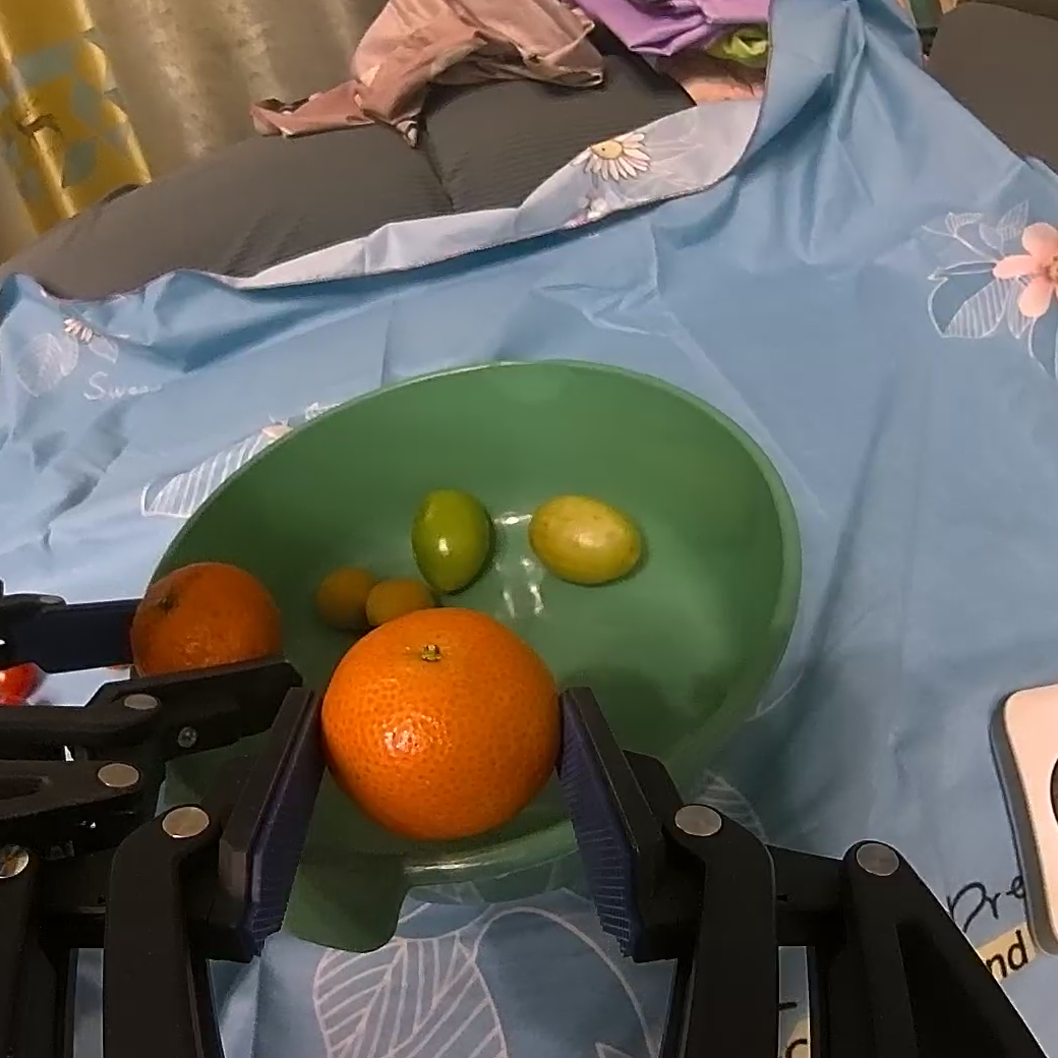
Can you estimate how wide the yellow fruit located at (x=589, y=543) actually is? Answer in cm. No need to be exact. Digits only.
4
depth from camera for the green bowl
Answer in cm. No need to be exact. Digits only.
21
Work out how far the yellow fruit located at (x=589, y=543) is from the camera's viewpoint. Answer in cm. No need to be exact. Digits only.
24
